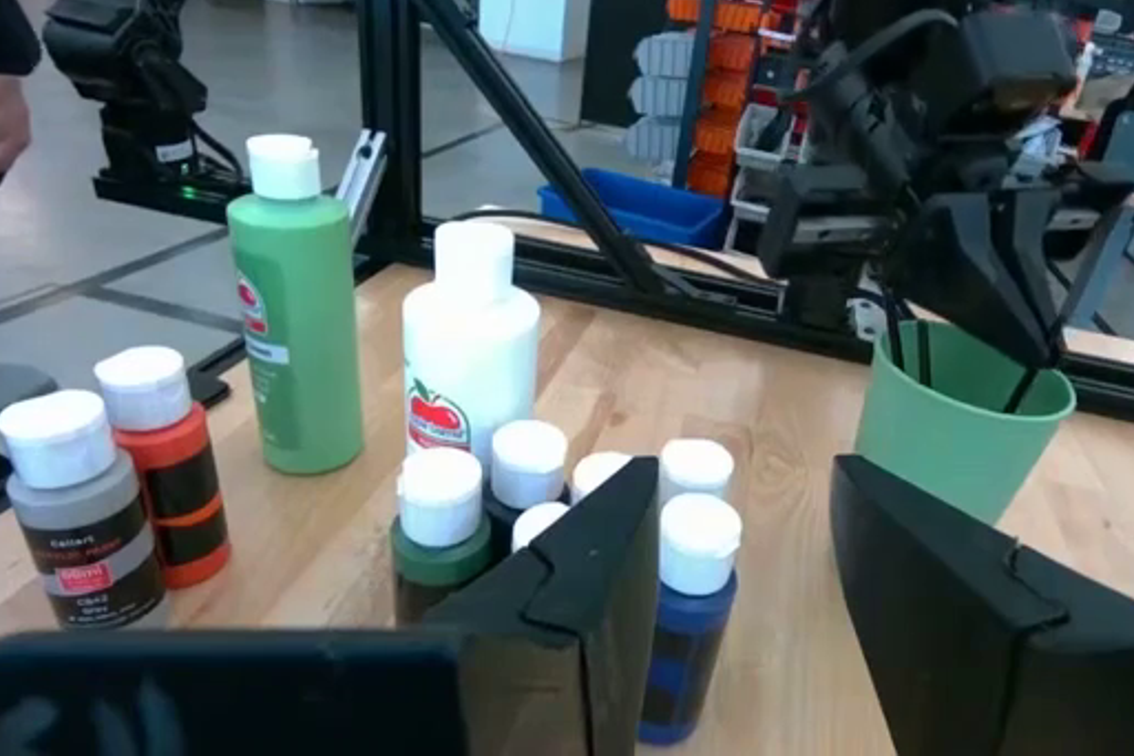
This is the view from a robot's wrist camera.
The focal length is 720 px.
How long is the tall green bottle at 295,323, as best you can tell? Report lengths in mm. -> I make the tall green bottle at 295,323 about 165 mm.
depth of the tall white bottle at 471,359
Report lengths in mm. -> Somewhere near 251 mm.
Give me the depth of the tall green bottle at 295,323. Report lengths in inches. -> I'd estimate 12.8 in.
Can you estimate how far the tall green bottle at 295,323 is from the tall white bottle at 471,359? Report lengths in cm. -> Estimated: 12.6 cm.
